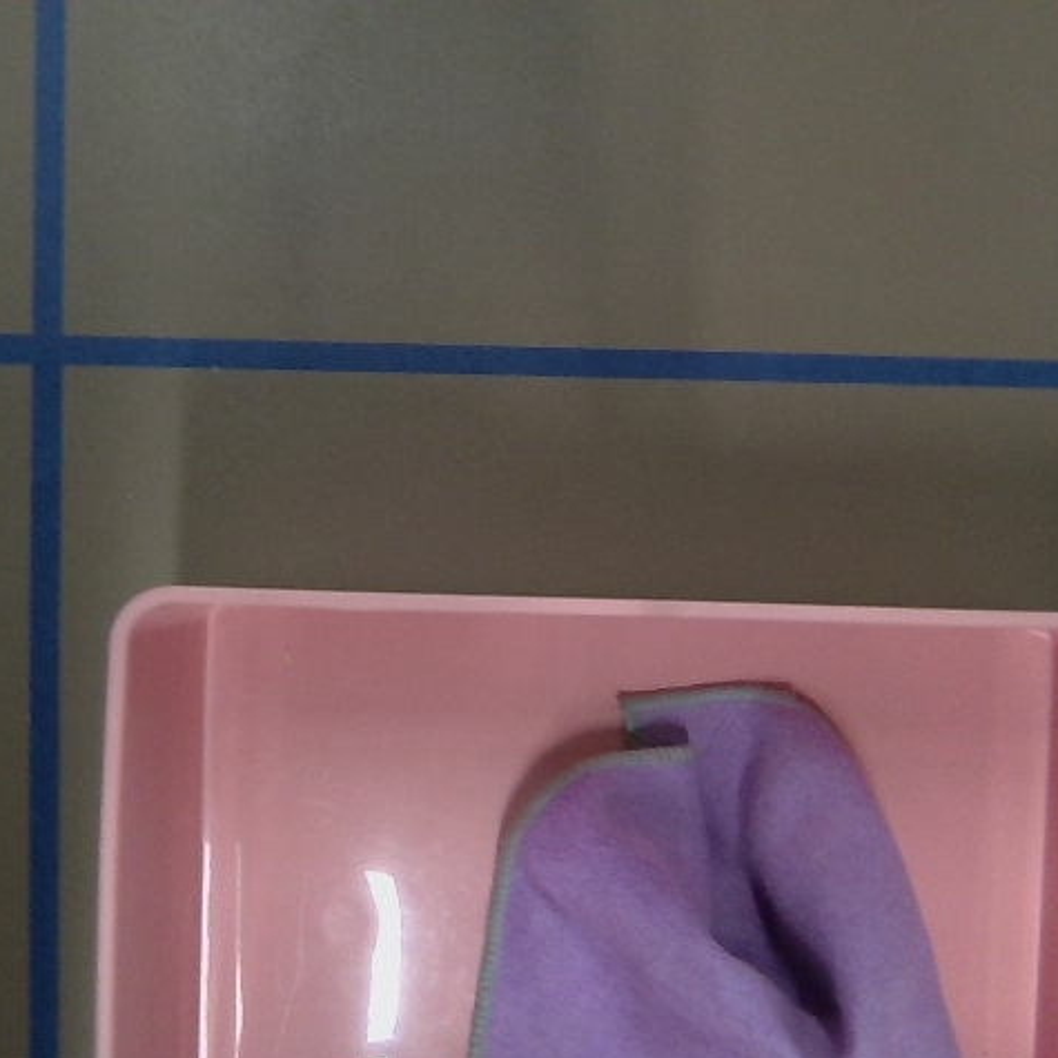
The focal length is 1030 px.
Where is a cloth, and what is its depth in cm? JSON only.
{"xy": [738, 963], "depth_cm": 29.0}
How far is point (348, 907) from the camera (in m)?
0.35
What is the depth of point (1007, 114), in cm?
36.2
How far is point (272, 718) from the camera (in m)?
0.35
